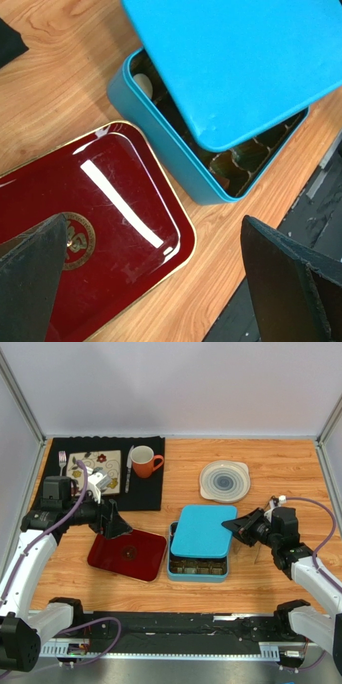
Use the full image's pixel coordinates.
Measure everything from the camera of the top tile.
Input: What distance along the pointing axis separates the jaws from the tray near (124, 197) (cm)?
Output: 13
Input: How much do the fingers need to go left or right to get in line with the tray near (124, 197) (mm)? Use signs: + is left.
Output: 33
